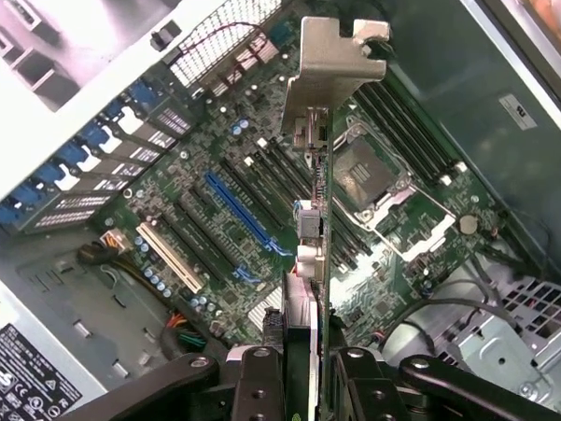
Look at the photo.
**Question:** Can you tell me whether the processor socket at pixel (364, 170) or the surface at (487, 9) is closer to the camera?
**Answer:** The surface at (487, 9).

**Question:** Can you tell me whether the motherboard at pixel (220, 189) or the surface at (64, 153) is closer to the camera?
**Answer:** The surface at (64, 153).

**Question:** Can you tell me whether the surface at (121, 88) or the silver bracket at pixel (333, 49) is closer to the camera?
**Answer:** The silver bracket at pixel (333, 49).

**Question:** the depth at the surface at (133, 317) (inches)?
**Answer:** 12.3 inches.

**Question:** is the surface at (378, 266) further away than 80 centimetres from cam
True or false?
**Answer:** False.

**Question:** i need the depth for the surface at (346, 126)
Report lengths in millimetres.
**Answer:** 368 millimetres.

